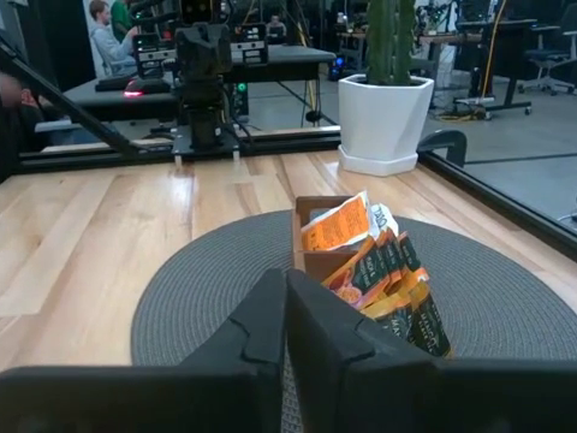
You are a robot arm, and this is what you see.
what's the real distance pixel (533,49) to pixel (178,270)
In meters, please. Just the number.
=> 5.706
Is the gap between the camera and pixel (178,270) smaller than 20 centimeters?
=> nope
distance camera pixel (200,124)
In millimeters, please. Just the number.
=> 695
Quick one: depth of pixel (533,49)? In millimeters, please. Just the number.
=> 4843
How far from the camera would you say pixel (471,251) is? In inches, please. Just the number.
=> 16.9
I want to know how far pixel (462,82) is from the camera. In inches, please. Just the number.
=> 203.0
